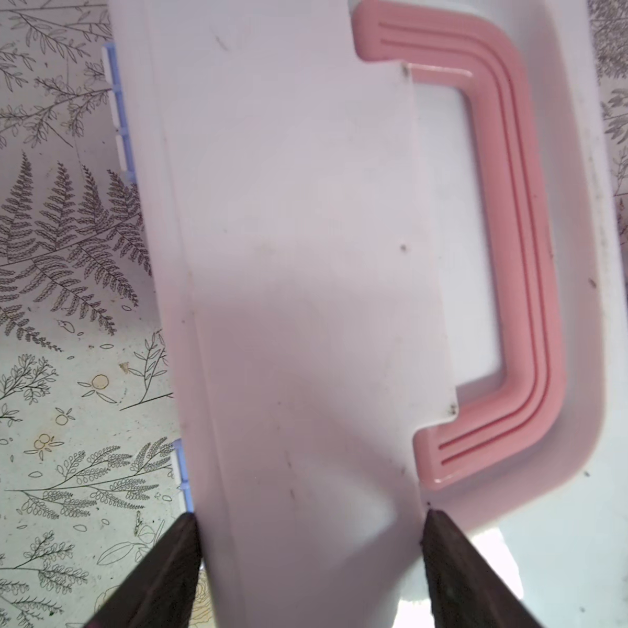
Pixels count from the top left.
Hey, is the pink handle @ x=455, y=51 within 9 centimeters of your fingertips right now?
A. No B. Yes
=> A
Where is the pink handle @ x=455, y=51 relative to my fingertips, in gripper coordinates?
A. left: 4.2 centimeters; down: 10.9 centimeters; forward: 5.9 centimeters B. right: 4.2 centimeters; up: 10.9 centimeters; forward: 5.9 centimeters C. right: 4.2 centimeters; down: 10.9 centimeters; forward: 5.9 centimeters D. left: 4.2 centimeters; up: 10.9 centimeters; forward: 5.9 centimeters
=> B
